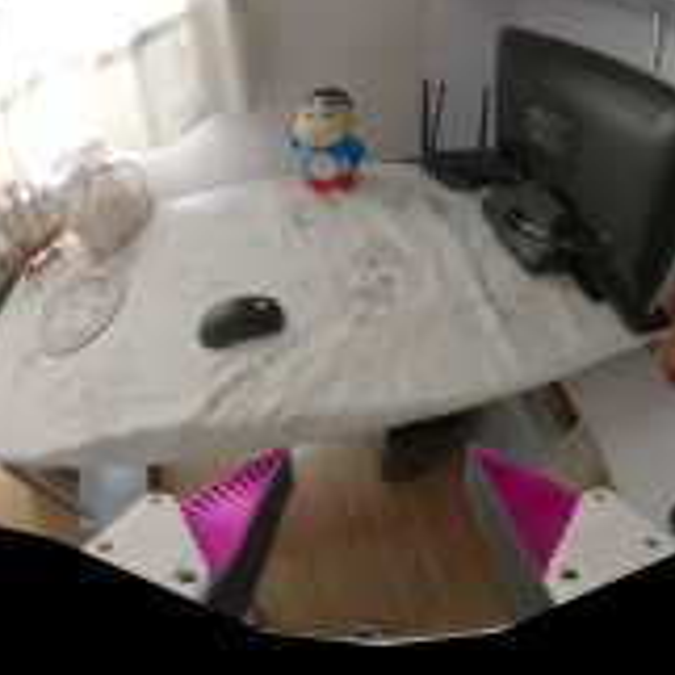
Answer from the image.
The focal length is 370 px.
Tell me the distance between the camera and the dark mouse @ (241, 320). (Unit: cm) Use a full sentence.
The distance from the camera to the dark mouse @ (241, 320) is 49 cm.
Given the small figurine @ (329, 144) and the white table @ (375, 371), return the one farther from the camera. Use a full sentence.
Of the small figurine @ (329, 144) and the white table @ (375, 371), the camera is farther from the small figurine.
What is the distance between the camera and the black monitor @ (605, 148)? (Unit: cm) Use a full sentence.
The camera is separated from the black monitor @ (605, 148) by 34 cm.
